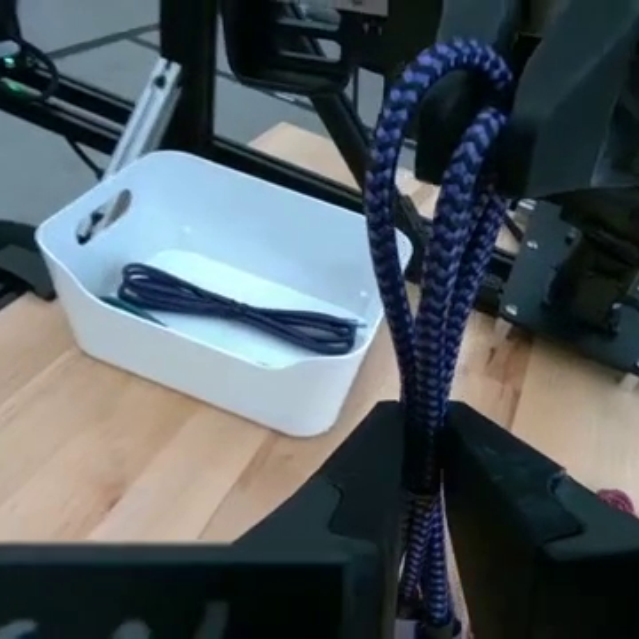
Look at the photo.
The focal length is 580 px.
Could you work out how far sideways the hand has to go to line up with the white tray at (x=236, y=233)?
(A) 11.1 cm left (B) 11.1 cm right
A
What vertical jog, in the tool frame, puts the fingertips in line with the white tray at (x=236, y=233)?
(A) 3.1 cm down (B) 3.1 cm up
A
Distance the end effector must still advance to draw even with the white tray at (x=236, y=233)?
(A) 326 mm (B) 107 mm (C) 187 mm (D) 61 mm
A
